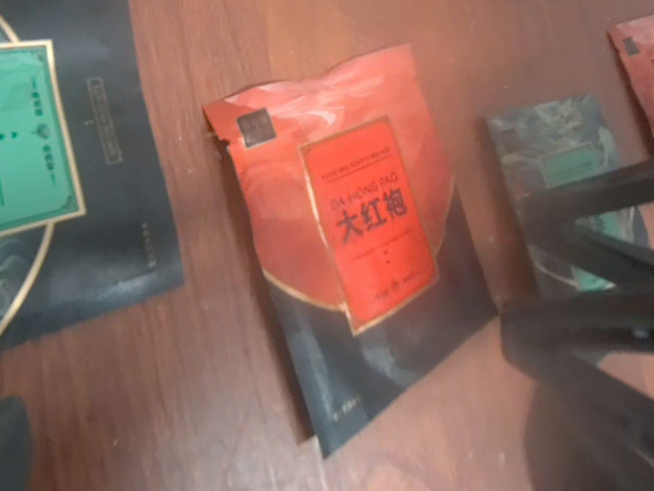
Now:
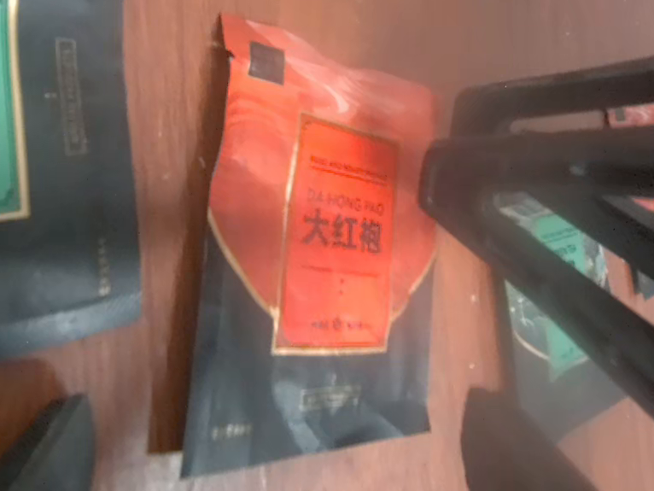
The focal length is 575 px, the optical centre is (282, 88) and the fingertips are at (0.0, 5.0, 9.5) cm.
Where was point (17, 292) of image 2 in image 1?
[86, 271]
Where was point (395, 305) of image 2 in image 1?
[434, 241]
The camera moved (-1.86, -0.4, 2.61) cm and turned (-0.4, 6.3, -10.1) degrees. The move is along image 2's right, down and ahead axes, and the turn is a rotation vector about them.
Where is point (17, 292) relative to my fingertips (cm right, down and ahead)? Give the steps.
Same point in image 1: (86, 271)
Lens distortion: small
Without the rotation = (86, 271) rotated by (0.4, -6.3, 10.1) degrees = (-18, 231)
Disparity in y = 231 − 292 = -61 px
Pixels from centre = 231 − 88 = 143 px
Depth = (focal length × move down − pixels from centre × move ahead) / disparity = (575 × (-0.4) − 143 × 2.61) / (-61) = (-230 − 373.23) / (-61) = -603.23 / (-61) = 9.9 cm
Right of the camera ≈ -4.6 cm
Down from the camera ≈ 3.3 cm
Offset = (right, down, depth) − fingertips = (-4.6, 3.3, 9.9) − (0.0, 5.0, 9.5) = (-4.6, -1.7, 0.4) cm
Between the fingers? maybe
